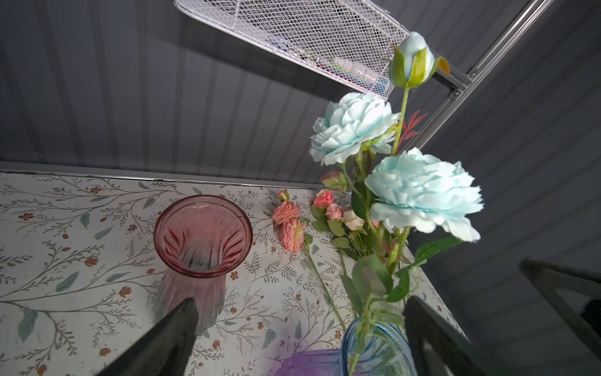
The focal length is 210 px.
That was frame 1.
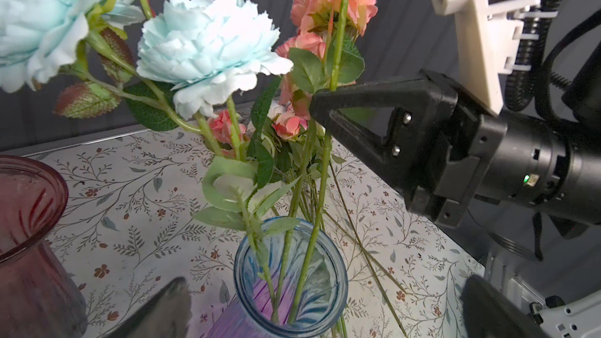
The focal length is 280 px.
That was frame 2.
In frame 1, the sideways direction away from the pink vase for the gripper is right.
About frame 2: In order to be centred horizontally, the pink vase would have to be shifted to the right.
